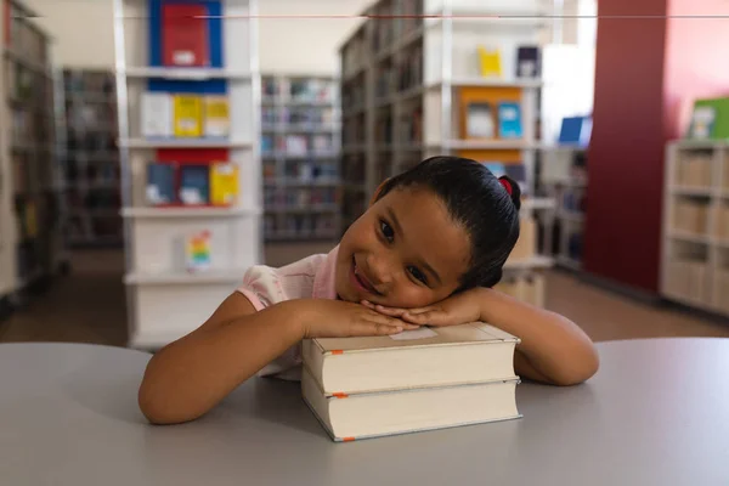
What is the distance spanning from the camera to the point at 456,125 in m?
3.85

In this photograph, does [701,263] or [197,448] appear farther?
[701,263]

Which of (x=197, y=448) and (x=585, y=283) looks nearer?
(x=197, y=448)

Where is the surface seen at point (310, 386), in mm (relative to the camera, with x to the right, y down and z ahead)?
(-53, 140, 688)

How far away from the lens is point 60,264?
232 inches

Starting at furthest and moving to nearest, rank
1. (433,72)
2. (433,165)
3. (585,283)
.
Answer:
(585,283), (433,72), (433,165)

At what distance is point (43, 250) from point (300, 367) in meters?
5.09

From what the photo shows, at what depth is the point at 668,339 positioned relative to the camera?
1.02 meters

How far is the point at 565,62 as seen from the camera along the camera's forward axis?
1248mm

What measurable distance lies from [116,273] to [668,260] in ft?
14.1

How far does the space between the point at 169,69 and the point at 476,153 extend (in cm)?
166

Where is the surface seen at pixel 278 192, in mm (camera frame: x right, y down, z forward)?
(-1057, -622, 8742)

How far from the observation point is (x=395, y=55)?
5.02m

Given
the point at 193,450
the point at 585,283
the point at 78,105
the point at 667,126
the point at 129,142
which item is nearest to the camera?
the point at 193,450

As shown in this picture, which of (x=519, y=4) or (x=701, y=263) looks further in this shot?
(x=701, y=263)

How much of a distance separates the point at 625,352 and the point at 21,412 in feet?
2.42

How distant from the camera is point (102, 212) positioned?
805 cm

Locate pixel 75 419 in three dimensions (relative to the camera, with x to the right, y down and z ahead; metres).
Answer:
(-0.27, 0.17, 0.67)

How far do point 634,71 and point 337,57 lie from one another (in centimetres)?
770

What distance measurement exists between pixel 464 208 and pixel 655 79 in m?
4.21

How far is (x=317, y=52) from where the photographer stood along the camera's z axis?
28.5ft

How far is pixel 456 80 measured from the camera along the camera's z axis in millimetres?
3664

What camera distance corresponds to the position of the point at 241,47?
132 inches
